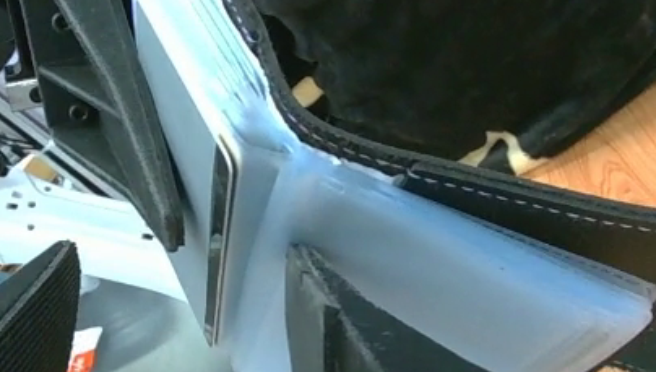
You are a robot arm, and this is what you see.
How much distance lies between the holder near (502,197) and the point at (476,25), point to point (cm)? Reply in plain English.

Estimated: 38.4 centimeters.

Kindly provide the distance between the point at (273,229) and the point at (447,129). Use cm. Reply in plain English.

I'd say 44.9 centimeters.

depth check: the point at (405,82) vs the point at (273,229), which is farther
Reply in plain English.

The point at (405,82) is further away.

